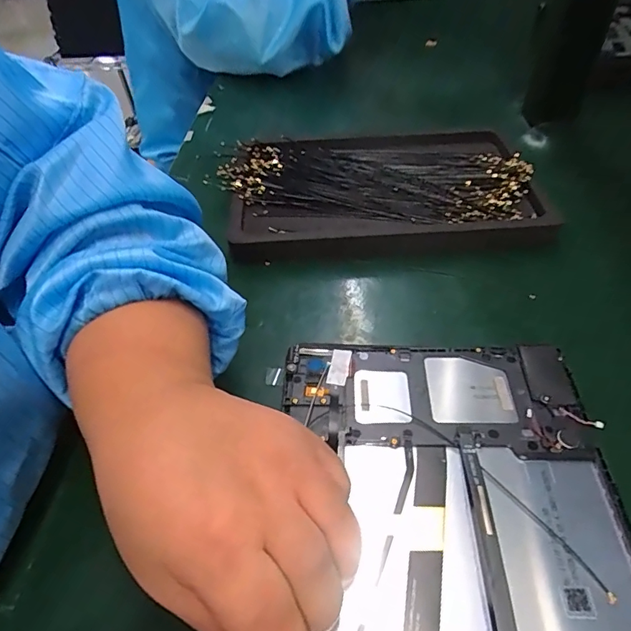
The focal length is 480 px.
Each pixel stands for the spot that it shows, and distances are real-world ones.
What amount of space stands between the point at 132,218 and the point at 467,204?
9.65 inches

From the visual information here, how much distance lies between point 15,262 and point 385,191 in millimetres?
267

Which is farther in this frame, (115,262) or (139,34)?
(139,34)

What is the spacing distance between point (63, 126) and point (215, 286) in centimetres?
10.5

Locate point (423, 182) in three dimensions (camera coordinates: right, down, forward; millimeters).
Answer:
(86, -107, 383)

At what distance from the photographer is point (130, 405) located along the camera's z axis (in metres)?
0.178

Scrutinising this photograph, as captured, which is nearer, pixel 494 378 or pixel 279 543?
pixel 279 543

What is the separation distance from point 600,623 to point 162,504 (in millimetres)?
164

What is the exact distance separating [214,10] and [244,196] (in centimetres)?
32.5

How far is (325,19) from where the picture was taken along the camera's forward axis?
0.550m

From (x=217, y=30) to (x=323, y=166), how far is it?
1.014 ft

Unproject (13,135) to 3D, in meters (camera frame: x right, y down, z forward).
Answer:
(-0.132, -0.079, 0.208)

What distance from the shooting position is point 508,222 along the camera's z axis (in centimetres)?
33.8

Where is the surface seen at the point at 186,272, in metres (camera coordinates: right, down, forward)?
(-0.060, -0.020, 0.220)

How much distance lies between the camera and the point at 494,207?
0.354 m

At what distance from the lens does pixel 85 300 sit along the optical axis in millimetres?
205

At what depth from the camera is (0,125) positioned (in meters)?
0.204

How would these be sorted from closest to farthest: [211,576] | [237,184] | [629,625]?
[211,576], [629,625], [237,184]

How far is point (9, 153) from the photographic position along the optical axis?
20.9 centimetres

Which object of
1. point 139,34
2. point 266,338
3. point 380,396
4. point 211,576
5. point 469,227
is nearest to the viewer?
point 211,576

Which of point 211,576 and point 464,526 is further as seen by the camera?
point 464,526

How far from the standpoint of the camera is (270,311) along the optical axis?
0.325 metres

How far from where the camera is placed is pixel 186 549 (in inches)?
5.88
